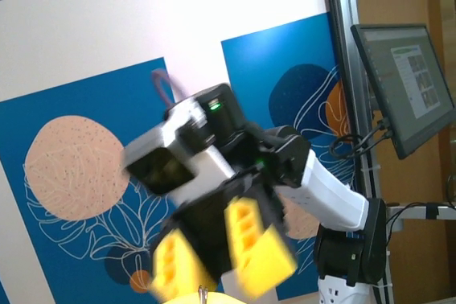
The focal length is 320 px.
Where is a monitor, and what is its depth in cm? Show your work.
Pixel: (404, 74)
Edges: (387, 25), (428, 138)
Size in pixels = sqrt((428 - 387)^2 + (138 - 25)^2) = 120 px
Real size: about 22.3 cm
Depth = focal length * real size / size in pixels = 320 * 22.3 / 120 = 59.5 cm
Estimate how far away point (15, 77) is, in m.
0.662
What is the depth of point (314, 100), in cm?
68.0
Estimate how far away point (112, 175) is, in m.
0.714
